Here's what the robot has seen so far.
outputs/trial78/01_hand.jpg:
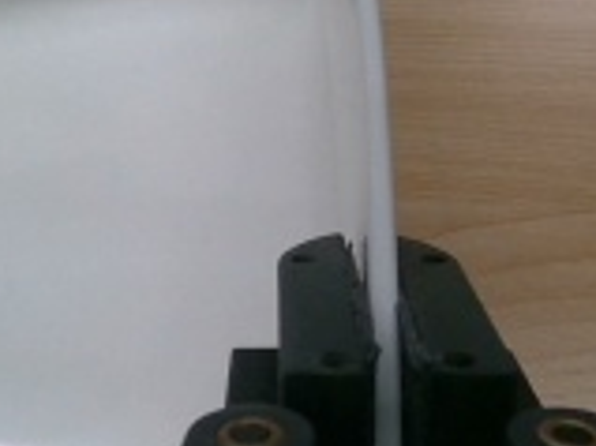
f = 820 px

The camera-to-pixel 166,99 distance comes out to 24.6 cm.
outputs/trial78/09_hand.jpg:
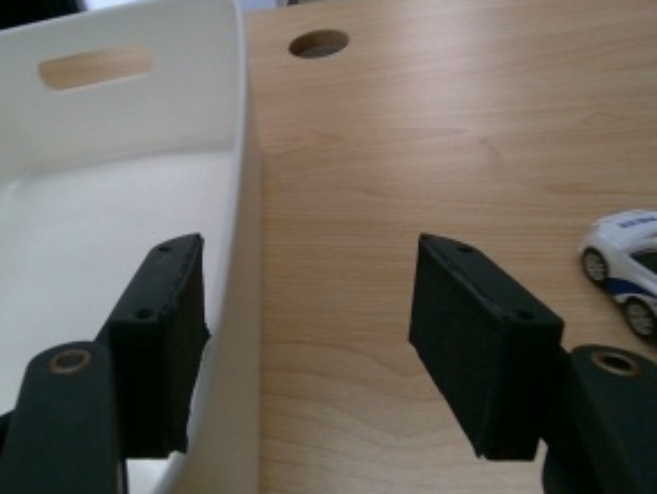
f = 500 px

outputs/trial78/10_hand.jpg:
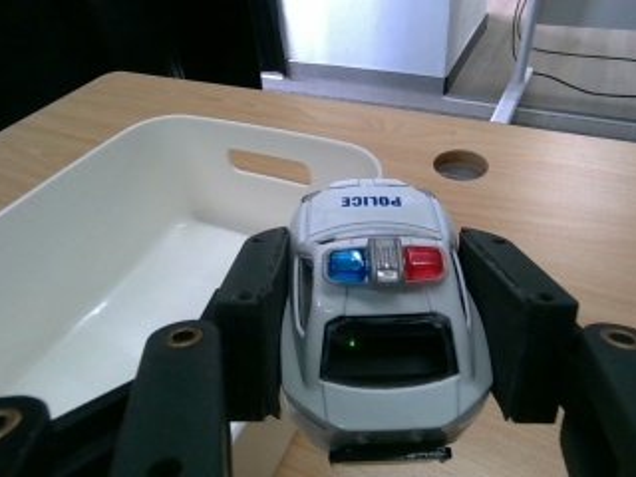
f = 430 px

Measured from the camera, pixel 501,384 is 7.7 cm away.
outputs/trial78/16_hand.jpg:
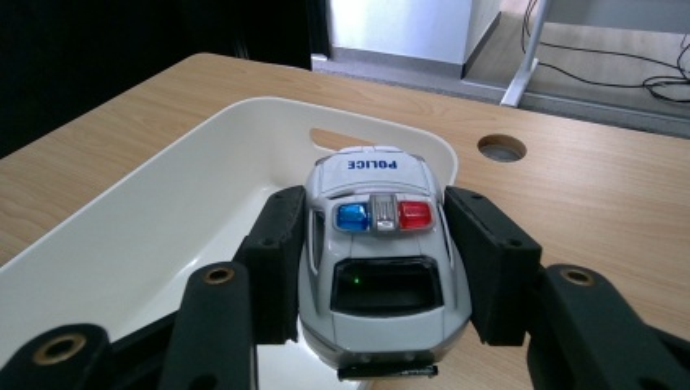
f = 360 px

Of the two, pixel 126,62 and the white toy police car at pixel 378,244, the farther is pixel 126,62.
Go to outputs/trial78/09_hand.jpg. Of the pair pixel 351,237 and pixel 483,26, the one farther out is pixel 483,26.
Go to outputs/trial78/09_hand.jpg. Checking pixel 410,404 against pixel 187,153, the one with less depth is pixel 410,404.
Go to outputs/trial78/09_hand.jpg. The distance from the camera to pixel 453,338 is 8.9 cm.
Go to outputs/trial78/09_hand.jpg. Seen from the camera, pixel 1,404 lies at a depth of 20.6 cm.
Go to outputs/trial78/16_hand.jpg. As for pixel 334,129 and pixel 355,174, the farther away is pixel 334,129.
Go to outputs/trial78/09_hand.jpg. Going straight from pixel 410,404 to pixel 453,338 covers 11.4 cm.
